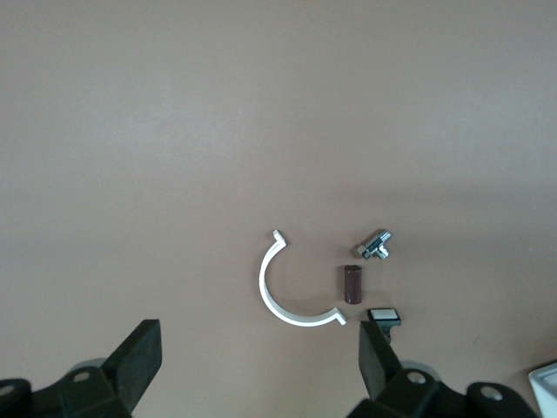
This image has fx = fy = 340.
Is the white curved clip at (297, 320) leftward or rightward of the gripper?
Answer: Right
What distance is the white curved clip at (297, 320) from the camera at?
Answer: 58.8 centimetres
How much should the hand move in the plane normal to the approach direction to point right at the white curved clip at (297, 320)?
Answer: Right by 3.7 centimetres, down by 16.1 centimetres
